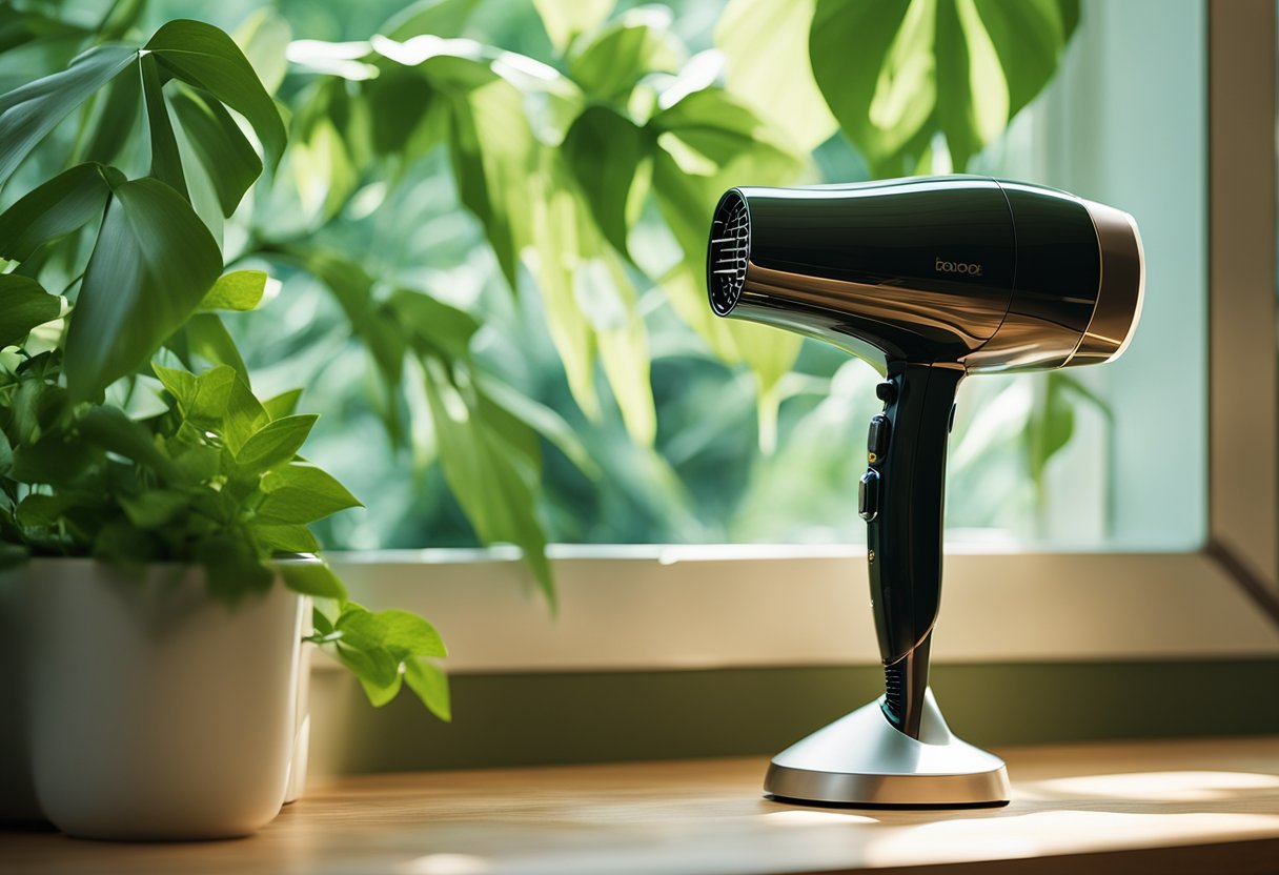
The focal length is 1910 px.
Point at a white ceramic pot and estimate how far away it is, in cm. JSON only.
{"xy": [159, 703], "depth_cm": 86.9}
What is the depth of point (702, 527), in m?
1.286
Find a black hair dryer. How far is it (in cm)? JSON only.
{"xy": [921, 341], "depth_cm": 100.3}
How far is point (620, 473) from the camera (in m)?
1.267
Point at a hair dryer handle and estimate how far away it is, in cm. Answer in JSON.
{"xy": [907, 526], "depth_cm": 99.8}
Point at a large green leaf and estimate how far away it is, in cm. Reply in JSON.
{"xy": [485, 474], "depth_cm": 111.8}
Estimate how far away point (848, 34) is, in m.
1.062
